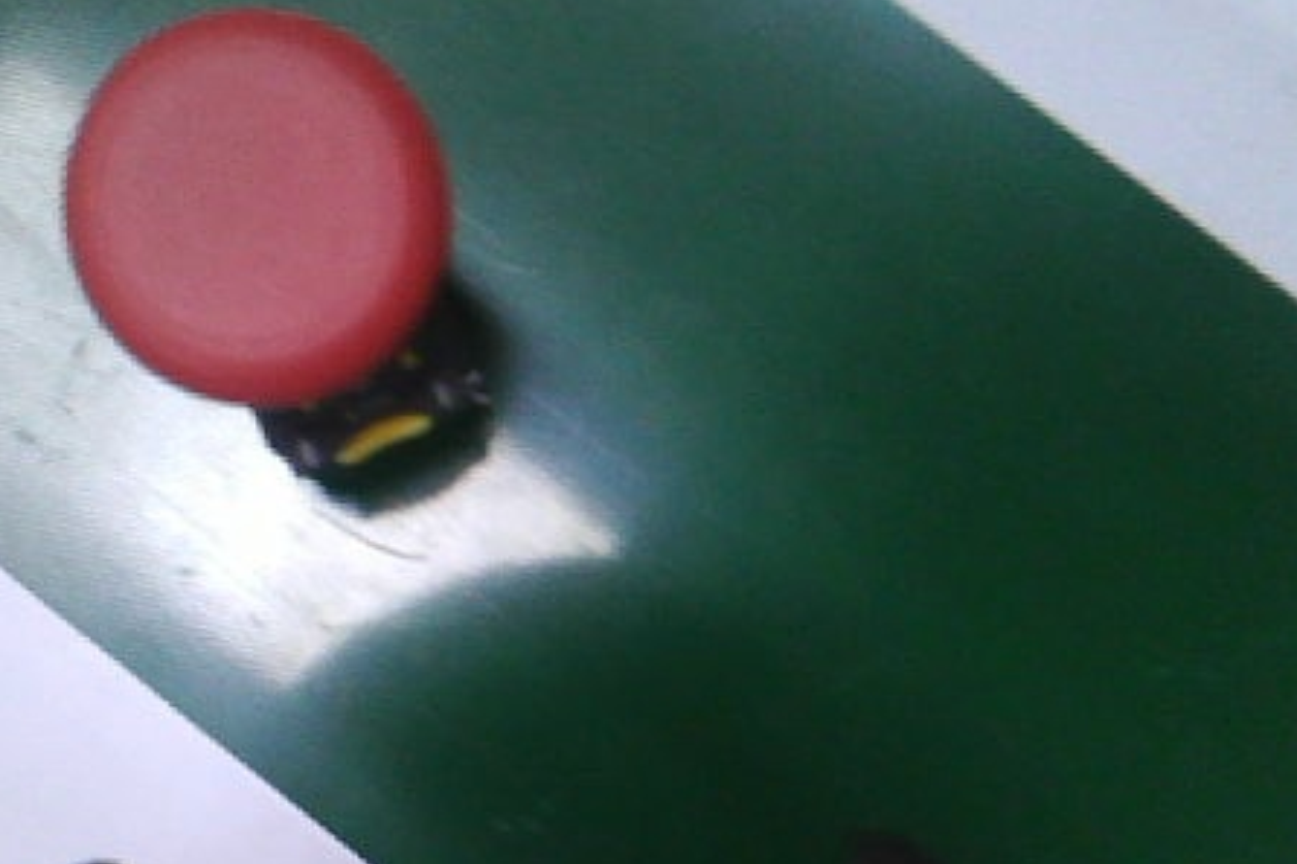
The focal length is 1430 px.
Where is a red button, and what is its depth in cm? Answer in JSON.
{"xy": [257, 178], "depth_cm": 11.7}
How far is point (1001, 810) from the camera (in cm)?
20.7
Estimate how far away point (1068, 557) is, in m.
0.208
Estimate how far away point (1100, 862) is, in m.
0.207
